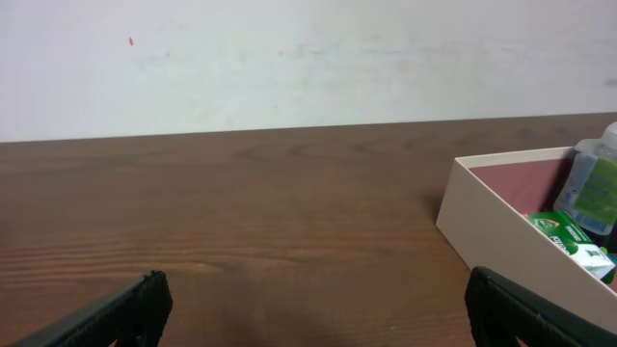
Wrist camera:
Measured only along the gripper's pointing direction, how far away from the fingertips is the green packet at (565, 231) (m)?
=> 0.182
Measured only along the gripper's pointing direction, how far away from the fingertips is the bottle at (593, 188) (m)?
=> 0.209
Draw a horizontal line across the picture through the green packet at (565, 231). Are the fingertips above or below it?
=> below
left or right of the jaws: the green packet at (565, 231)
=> right
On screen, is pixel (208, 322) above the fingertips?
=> no
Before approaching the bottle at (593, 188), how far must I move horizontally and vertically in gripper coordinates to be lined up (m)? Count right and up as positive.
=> [0.290, -0.081]
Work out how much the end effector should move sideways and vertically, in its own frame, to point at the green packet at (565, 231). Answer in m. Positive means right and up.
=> [0.254, -0.116]
